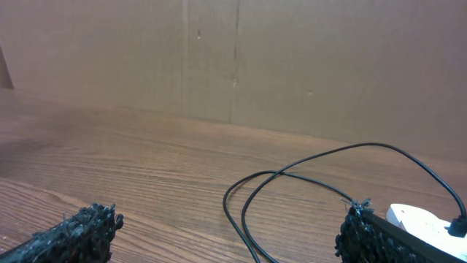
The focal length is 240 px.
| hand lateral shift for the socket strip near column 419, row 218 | Right 26 centimeters. |
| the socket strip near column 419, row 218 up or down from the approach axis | Down. |
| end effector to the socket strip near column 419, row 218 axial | 17 centimeters. |
